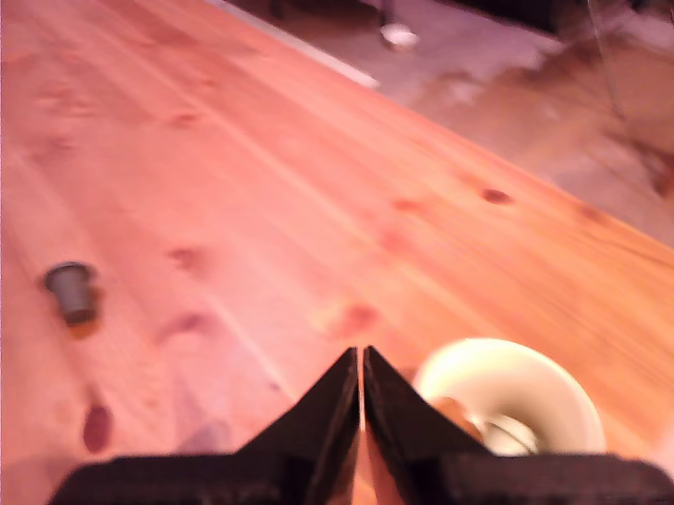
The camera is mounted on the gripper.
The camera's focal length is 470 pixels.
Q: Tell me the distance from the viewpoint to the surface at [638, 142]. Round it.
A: I'd say 65 in.
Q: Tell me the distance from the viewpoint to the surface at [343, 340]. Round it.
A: I'd say 14 in.
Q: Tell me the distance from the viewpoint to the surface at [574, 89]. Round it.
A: I'd say 75 in.
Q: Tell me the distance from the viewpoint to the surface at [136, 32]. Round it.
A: I'd say 28 in.
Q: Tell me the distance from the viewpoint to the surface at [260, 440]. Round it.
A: I'd say 3 in.
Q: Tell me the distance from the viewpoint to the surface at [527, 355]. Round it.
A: I'd say 10 in.
